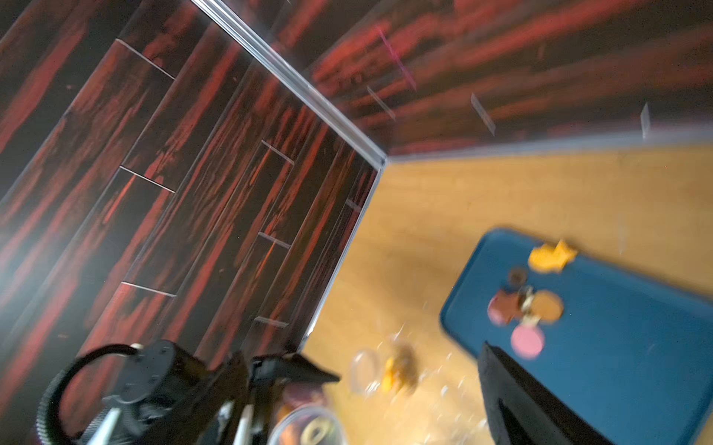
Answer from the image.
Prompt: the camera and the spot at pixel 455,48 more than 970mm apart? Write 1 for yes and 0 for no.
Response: 0

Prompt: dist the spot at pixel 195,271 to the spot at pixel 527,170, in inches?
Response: 32.9in

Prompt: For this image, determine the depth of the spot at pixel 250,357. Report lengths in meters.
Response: 0.790m

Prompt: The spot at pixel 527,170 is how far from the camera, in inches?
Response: 20.0in

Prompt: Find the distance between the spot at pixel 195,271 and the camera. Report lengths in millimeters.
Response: 676mm

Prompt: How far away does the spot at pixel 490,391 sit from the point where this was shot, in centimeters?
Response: 9.1cm

